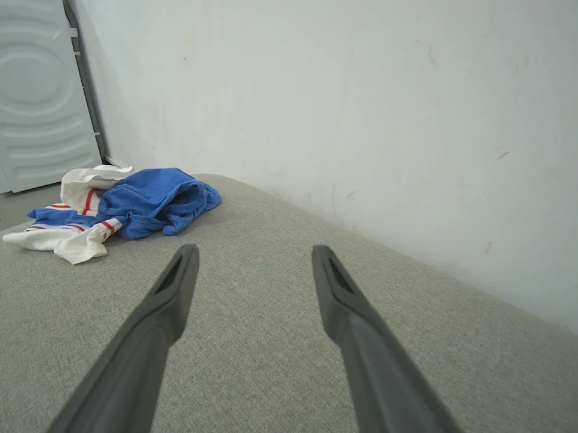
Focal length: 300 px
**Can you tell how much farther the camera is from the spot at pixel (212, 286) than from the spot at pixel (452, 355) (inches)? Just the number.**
1.5

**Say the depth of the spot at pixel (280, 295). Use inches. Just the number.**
11.5

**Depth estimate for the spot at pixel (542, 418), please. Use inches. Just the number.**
8.4

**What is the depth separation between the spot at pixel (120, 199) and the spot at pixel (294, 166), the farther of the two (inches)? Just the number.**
11.2

